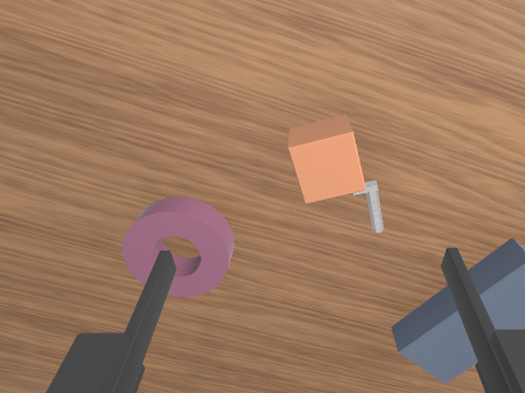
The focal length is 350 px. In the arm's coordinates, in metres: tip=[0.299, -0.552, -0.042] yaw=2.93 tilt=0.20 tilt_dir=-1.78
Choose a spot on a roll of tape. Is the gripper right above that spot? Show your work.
Roll of tape: at (190, 227)
Where the gripper would land: (307, 196)
Gap right in the picture: about -0.072 m
Gap up in the picture: about -0.029 m
Picture right, in the arm's axes = (cos(yaw), sin(yaw)) = (cos(2.93), sin(2.93)) = (-0.978, 0.210)
Picture up, in the arm's axes = (-sin(yaw), cos(yaw)) = (-0.210, -0.978)
Move = gap right * picture right + gap up * picture up = -0.072 * (-0.978, 0.210) + (-0.029) * (-0.210, -0.978) = (0.077, 0.013) m
New position = tip + move = (0.299, -0.552) + (0.077, 0.013) = (0.376, -0.539) m
Length of the move = sqrt(0.077^2 + 0.013^2) = 0.078 m
Lined up (within 0.02 m)? 0.078 >= 0.02, so no
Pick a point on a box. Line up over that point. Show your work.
Box: at (505, 299)
Where the gripper would land: (307, 196)
Gap right in the picture: about 0.129 m
Gap up in the picture: about -0.086 m
Picture right, in the arm's axes = (cos(yaw), sin(yaw)) = (cos(2.93), sin(2.93)) = (-0.978, 0.210)
Picture up, in the arm's axes = (-sin(yaw), cos(yaw)) = (-0.210, -0.978)
Move = gap right * picture right + gap up * picture up = 0.129 * (-0.978, 0.210) + (-0.086) * (-0.210, -0.978) = (-0.108, 0.111) m
New position = tip + move = (0.299, -0.552) + (-0.108, 0.111) = (0.191, -0.441) m
Length of the move = sqrt((-0.108)^2 + 0.111^2) = 0.155 m
Lined up already (within 0.02 m)? 0.155 >= 0.02, so no
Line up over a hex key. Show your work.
Hex key: at (373, 205)
Where the gripper would land: (307, 196)
Gap right in the picture: about 0.042 m
Gap up in the picture: about -0.023 m
Picture right, in the arm's axes = (cos(yaw), sin(yaw)) = (cos(2.93), sin(2.93)) = (-0.978, 0.210)
Picture up, in the arm's axes = (-sin(yaw), cos(yaw)) = (-0.210, -0.978)
Move = gap right * picture right + gap up * picture up = 0.042 * (-0.978, 0.210) + (-0.023) * (-0.210, -0.978) = (-0.036, 0.031) m
New position = tip + move = (0.299, -0.552) + (-0.036, 0.031) = (0.263, -0.521) m
Length of the move = sqrt((-0.036)^2 + 0.031^2) = 0.048 m
Lined up already (within 0.02 m)? 0.048 >= 0.02, so no
